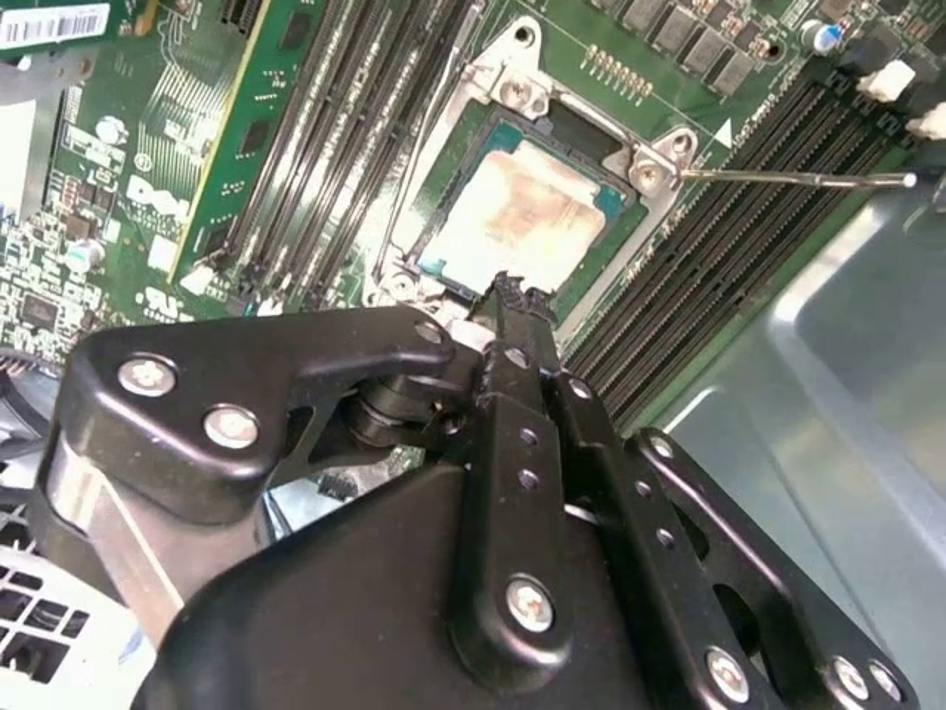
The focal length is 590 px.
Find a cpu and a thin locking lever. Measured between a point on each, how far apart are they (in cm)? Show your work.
Cpu: at (518, 215), depth ≈ 17.8 cm
Thin locking lever: at (784, 178), depth ≈ 16.9 cm
Offset in the image plane ≈ 7.7 cm
Depth offset = 17.8 − 16.9 = 0.9 cm
Distance = √(offset in the image plane² + depth offset²) = √(7.7² + 0.9²) = 7.8 cm
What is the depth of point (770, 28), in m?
0.157
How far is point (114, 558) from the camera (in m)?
0.066
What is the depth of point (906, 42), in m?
0.159
